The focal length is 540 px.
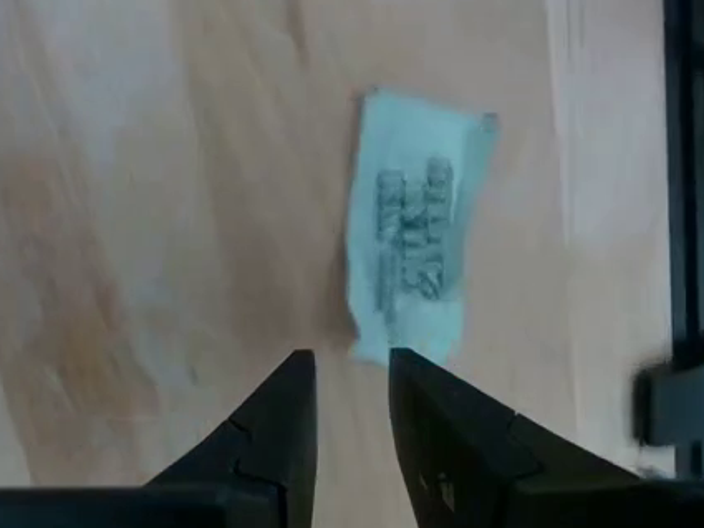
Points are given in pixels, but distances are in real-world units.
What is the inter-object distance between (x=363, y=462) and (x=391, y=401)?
0.033 metres

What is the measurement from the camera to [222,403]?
0.363ft

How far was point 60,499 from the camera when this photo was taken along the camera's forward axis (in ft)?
0.109

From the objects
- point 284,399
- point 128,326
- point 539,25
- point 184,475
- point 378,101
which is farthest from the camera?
point 539,25

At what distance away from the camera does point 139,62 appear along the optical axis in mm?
97

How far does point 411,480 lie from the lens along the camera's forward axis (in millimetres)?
93

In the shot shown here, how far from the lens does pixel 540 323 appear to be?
0.494ft

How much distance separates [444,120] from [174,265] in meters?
0.070

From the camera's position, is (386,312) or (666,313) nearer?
(386,312)

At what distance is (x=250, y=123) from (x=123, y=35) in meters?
0.028

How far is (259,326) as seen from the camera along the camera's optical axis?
0.113 meters

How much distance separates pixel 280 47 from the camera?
0.359 feet

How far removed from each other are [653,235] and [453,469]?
0.413ft

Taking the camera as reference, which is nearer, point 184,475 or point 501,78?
point 184,475

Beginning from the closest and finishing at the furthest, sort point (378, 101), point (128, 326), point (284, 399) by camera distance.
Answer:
point (284, 399), point (128, 326), point (378, 101)

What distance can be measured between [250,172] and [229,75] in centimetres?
2.0

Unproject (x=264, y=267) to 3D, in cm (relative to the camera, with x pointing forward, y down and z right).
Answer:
(11.2, 0.1, -1.9)

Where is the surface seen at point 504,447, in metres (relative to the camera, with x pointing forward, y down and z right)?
(0.067, 0.023, 0.018)

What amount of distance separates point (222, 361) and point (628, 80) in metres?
0.134

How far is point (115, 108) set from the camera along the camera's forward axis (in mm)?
96

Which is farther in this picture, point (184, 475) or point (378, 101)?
point (378, 101)

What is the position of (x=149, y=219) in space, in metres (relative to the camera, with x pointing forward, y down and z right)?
(0.100, -0.009, -0.039)

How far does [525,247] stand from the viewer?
146 millimetres
